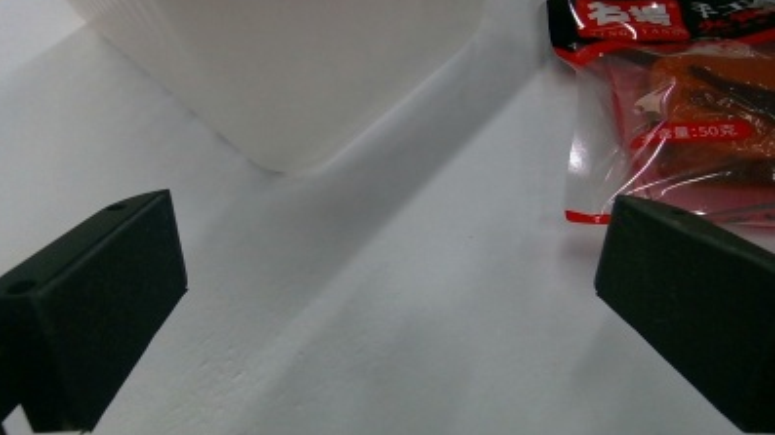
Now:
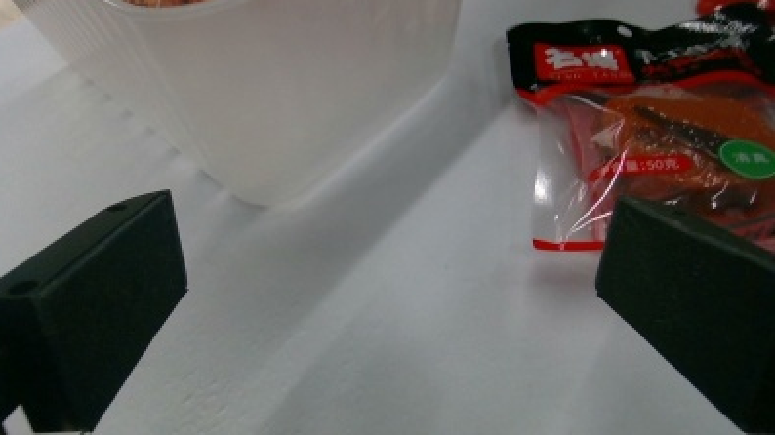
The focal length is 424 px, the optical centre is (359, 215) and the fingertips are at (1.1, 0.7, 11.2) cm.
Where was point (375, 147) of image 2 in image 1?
[398, 111]
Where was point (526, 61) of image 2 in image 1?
[565, 17]
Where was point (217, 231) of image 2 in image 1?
[233, 196]
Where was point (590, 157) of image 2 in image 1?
[633, 122]
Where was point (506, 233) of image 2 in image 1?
[537, 202]
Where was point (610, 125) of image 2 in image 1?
[658, 87]
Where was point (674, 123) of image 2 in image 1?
[734, 85]
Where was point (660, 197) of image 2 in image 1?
[711, 168]
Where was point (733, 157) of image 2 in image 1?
out of view
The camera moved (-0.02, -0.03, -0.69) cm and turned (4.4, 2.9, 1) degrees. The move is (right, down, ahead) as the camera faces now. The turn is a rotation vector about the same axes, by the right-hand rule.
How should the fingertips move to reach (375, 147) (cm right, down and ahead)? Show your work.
Same point in image 1: (398, 111)
Lens distortion: small
Corrected for the turn = (398, 111) rotated by (-4.4, -2.9, -1) degrees = (374, 145)
Shift in y = 145 - 147 = -2 px, too small to triangulate
Estimated depth ~ 19.7 cm
Right of the camera = (x - centre x) * depth / focal length = (375 - 359) * 19.7 / 424 = 0.7 cm
Down from the camera = (y - centre y) * depth / focal length = (147 - 215) * 19.7 / 424 = -3.2 cm
From the fingertips = (right, down, depth) - fingertips = (0.7, -3.2, 19.7) - (1.1, 0.7, 11.2) = (-0.4, -3.9, 8.5) cm
Between the fingers? no
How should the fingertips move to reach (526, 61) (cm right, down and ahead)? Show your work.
Same point in image 1: (565, 17)
Lens distortion: small
Corrected for the turn = (565, 17) rotated by (-4.4, -2.9, -1) degrees = (530, 56)
Shift in y = 56 - 61 = -5 px, too small to triangulate
Estimated depth ~ 20.6 cm
Right of the camera = (x - centre x) * depth / focal length = (526 - 359) * 20.6 / 424 = 8.1 cm
Down from the camera = (y - centre y) * depth / focal length = (61 - 215) * 20.6 / 424 = -7.5 cm
From the fingertips = (right, down, depth) - fingertips = (8.1, -7.5, 20.6) - (1.1, 0.7, 11.2) = (7.0, -8.2, 9.4) cm
Between the fingers? no
